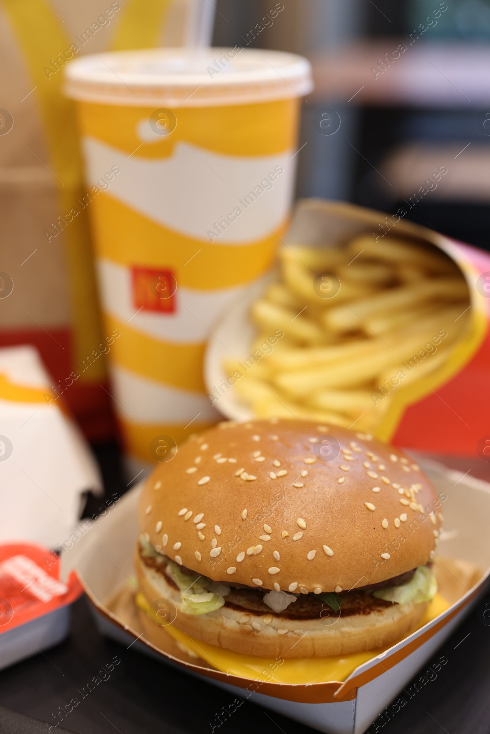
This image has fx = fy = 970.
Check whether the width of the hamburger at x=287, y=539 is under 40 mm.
No
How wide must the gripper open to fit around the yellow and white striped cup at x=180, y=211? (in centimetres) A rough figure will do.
Around 8 cm
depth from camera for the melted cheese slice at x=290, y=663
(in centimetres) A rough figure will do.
Around 30 cm
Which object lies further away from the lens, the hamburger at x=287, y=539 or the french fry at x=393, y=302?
The french fry
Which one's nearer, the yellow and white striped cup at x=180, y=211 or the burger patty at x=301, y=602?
The burger patty
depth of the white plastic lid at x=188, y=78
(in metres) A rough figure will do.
Around 0.38 m
